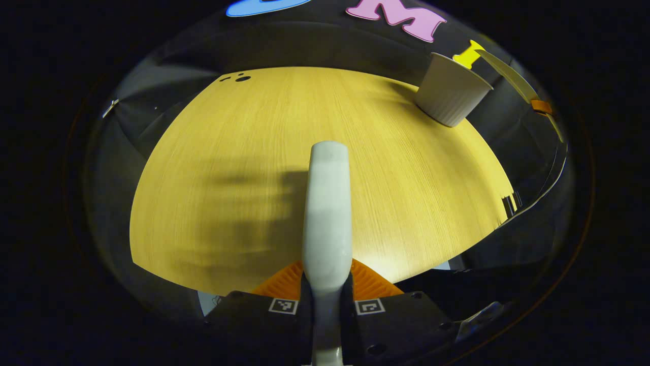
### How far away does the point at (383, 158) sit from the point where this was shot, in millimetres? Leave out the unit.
257

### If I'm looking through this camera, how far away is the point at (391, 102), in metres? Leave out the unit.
0.375

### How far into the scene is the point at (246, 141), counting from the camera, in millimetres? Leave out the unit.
241

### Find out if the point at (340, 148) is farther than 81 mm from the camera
Yes.

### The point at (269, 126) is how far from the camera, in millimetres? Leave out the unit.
265

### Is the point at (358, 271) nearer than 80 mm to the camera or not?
No.

